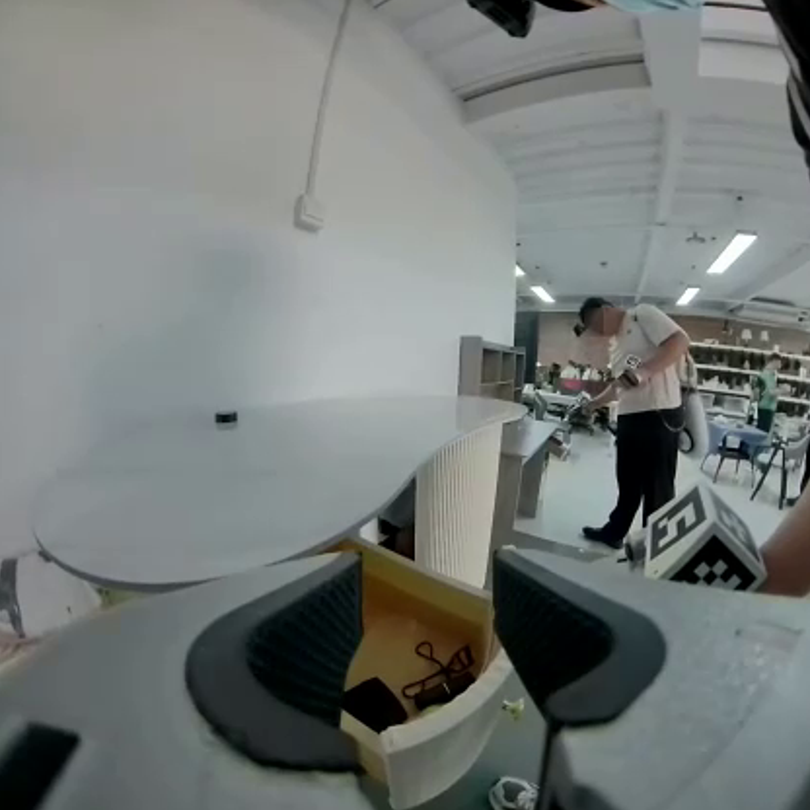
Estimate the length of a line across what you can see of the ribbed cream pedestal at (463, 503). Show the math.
Real span ≈ 26.9 cm
Opposite edges: (417, 498), (492, 506)
Span in pixels = √((492 - 417)² + (506 - 498)²) = 75 px
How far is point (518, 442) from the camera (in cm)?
173.2
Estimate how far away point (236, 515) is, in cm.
24.5
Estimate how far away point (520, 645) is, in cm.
9.0
